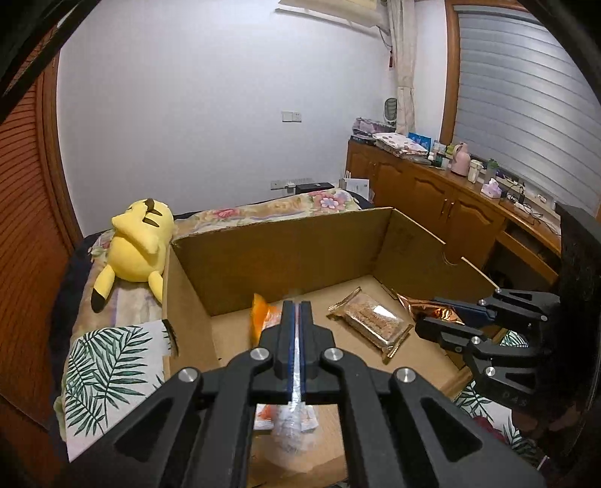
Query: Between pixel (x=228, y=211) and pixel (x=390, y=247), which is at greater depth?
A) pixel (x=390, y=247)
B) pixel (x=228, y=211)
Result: B
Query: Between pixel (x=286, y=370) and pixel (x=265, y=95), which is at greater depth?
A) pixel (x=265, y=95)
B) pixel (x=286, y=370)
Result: A
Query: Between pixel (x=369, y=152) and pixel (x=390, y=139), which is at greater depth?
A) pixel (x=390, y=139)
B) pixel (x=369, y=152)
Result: B
